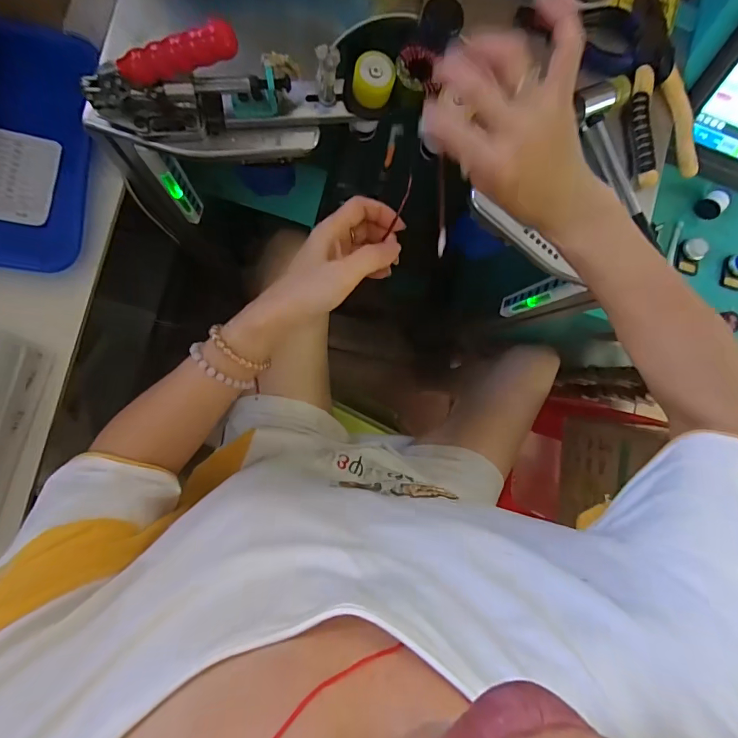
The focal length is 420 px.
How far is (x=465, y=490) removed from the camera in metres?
0.645

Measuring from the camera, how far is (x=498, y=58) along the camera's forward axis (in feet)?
0.846

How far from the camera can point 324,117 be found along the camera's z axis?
388mm

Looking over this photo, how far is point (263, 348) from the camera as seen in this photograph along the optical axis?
0.345 metres

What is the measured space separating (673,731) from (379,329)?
94.1 centimetres

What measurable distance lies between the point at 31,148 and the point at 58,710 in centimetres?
53.9

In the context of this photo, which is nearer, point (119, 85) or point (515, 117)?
point (515, 117)

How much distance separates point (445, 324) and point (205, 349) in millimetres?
786

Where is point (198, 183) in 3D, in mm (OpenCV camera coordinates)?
(-226, -245, 552)

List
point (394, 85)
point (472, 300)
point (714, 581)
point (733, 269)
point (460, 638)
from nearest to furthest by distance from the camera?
point (460, 638)
point (714, 581)
point (394, 85)
point (733, 269)
point (472, 300)

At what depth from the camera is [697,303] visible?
12.48 inches

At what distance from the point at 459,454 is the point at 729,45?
22.38 inches

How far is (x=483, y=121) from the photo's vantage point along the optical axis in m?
0.269

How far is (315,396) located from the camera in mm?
650

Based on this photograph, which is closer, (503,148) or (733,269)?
(503,148)

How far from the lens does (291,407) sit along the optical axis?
23.11 inches

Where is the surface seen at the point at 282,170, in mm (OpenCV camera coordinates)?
(-94, -213, 451)

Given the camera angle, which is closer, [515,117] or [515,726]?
[515,726]

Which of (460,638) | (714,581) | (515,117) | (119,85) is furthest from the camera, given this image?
(119,85)

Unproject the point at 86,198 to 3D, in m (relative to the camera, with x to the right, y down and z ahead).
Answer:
(-0.301, -0.182, 0.447)

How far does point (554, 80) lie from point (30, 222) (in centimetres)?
51.3

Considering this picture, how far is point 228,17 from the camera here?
1.399 ft

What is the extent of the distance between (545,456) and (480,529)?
3.436 ft
